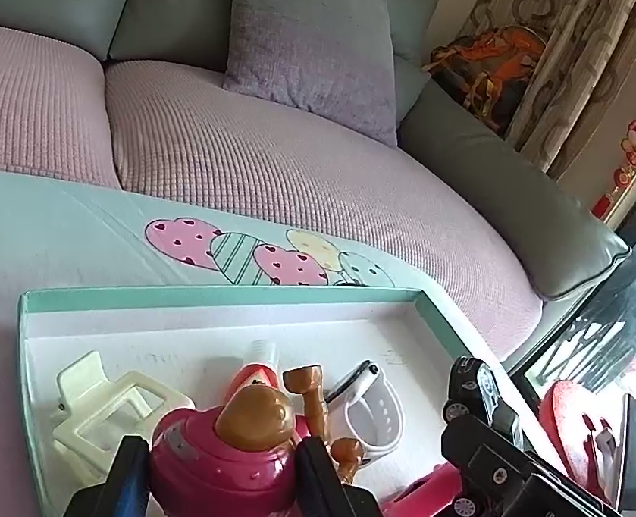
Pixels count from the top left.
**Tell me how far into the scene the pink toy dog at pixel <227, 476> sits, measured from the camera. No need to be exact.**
Roughly 0.09 metres from the viewpoint.

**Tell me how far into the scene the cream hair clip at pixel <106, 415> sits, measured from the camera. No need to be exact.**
Roughly 0.16 metres from the viewpoint.

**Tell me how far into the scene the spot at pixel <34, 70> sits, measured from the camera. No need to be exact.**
Roughly 0.48 metres from the viewpoint.

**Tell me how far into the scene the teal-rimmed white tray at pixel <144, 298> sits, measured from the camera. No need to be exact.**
Roughly 0.22 metres from the viewpoint.

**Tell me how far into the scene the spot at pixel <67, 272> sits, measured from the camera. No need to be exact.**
Roughly 0.24 metres from the viewpoint.

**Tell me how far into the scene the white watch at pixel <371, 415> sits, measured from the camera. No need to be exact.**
Roughly 0.25 metres from the viewpoint.

